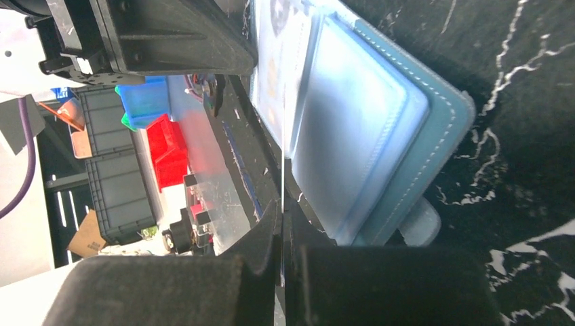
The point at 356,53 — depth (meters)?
Around 0.106m
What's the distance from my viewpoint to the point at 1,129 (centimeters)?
Around 76.8cm
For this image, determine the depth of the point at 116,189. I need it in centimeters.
Around 213.4cm
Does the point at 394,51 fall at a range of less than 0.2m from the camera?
Yes
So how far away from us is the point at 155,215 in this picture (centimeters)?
Around 214.8cm
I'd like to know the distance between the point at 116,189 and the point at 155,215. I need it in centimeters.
Around 34.2cm
